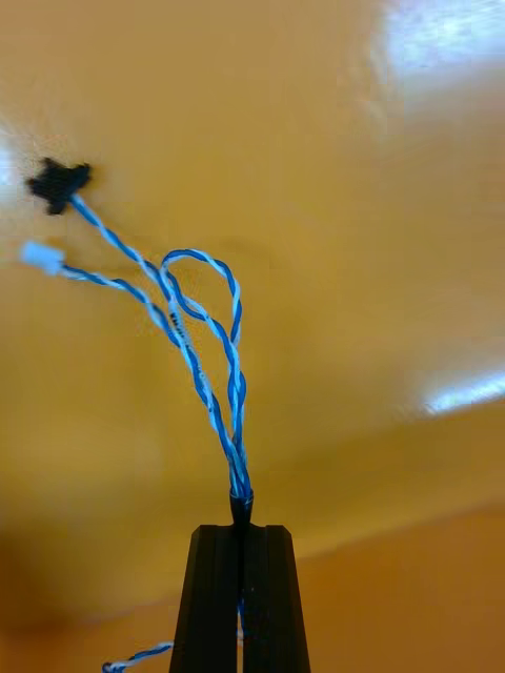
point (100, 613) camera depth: 15.5 centimeters
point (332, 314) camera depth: 12.2 centimeters
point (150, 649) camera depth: 14.3 centimeters
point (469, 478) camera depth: 15.1 centimeters
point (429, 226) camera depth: 11.6 centimeters
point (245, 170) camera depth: 10.6 centimeters
